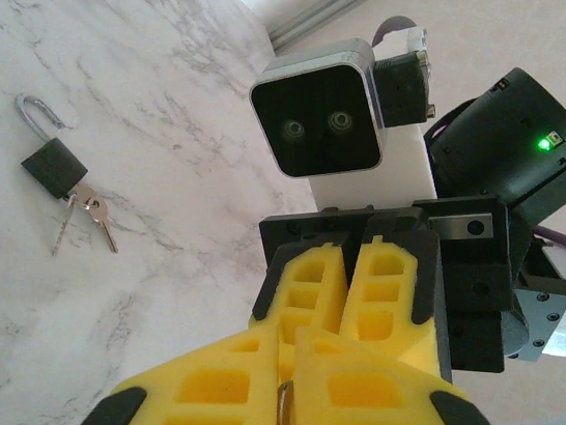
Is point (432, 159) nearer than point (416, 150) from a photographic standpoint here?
No

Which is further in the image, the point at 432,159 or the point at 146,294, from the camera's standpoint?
the point at 146,294

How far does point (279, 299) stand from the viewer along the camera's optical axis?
131mm

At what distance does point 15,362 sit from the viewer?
191 millimetres

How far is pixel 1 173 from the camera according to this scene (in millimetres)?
222

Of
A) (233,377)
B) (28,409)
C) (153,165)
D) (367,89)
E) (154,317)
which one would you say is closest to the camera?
(233,377)

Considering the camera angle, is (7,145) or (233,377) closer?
(233,377)

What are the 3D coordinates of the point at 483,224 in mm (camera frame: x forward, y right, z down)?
(152, 75, 5)

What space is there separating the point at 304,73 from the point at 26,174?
18.8 cm

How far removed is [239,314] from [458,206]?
258 mm

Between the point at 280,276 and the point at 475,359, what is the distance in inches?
3.34

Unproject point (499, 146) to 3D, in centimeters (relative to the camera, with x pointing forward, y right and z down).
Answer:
(19.9, 10.6, -3.2)

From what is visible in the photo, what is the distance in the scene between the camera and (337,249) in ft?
0.465

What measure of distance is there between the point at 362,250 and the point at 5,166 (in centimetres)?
20.7

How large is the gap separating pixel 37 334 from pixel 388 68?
207mm

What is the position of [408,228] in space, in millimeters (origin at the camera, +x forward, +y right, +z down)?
(140, 44, 6)

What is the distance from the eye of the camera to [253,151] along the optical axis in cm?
54.3

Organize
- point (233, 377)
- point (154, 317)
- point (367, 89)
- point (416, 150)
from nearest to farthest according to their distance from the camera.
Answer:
point (233, 377) < point (367, 89) < point (416, 150) < point (154, 317)

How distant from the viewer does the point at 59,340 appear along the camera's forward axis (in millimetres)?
214

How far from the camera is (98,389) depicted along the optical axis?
22.3 cm

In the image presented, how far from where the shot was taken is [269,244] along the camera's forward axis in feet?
0.582

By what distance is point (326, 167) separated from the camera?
15.5 cm

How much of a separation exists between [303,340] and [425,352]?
1.61 inches
